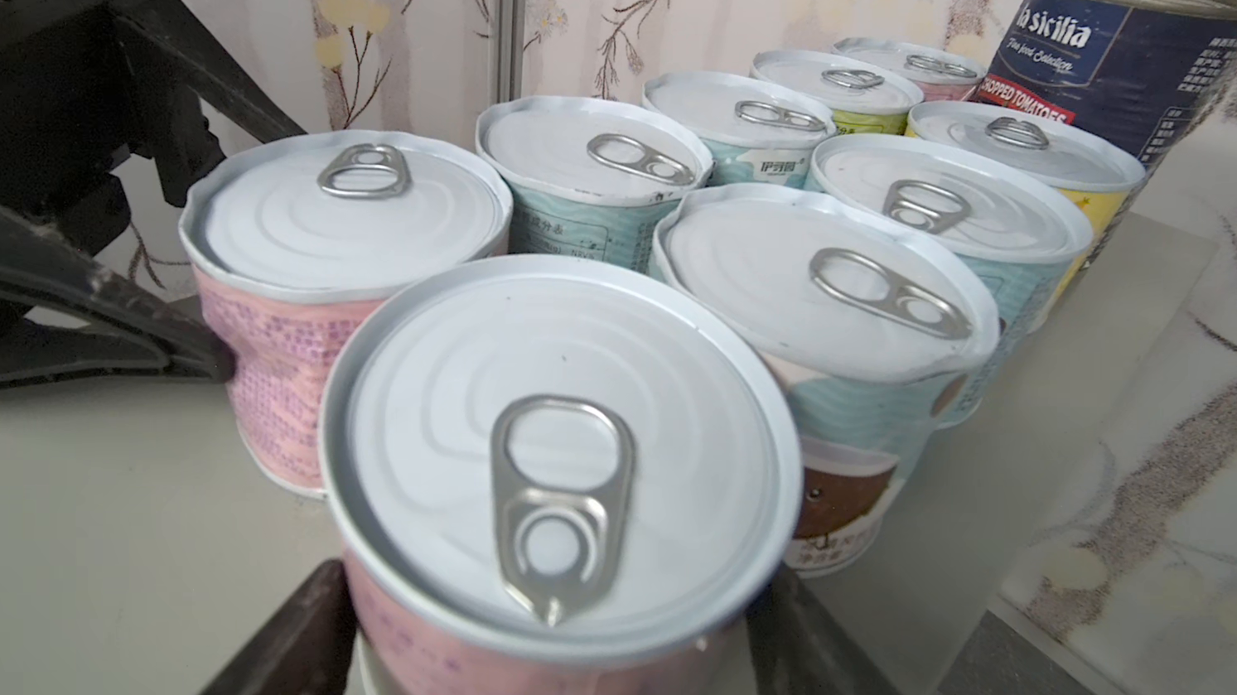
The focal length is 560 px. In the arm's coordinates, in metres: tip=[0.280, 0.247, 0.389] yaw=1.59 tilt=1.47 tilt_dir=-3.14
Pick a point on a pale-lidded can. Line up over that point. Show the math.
Pale-lidded can: pixel (867, 316)
Going straight down, the gripper lands at: (542, 593)
Offset right in the picture ≈ 0.066 m
Offset up in the picture ≈ 0.041 m
Picture right, in the arm's axes = (cos(yaw), sin(yaw)) = (cos(1.59), sin(1.59)) = (-0.019, 1.000)
Picture up, in the arm's axes = (-sin(yaw), cos(yaw)) = (-1.000, -0.019)
Move = offset right × picture right + offset up × picture up = 0.066 × (-0.019, 1.000) + 0.041 × (-1.000, -0.019) = (-0.042, 0.065) m
Target = tip + move = (0.280, 0.247) + (-0.042, 0.065) = (0.238, 0.312) m
Length of the move = √((-0.042)² + 0.065²) = 0.077 m
Already lined up (within 0.02 m)? 0.077 ≥ 0.02, so no
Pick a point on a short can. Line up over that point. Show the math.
Short can: pixel (867, 95)
Going straight down, the gripper lands at: (542, 593)
Offset right in the picture ≈ 0.141 m
Offset up in the picture ≈ 0.193 m
Picture right, in the arm's axes = (cos(yaw), sin(yaw)) = (cos(1.59), sin(1.59)) = (-0.019, 1.000)
Picture up, in the arm's axes = (-sin(yaw), cos(yaw)) = (-1.000, -0.019)
Move = offset right × picture right + offset up × picture up = 0.141 × (-0.019, 1.000) + 0.193 × (-1.000, -0.019) = (-0.196, 0.137) m
Target = tip + move = (0.280, 0.247) + (-0.196, 0.137) = (0.084, 0.384) m
Length of the move = √((-0.196)² + 0.137²) = 0.239 m
Already lined up (within 0.02 m)? 0.239 ≥ 0.02, so no
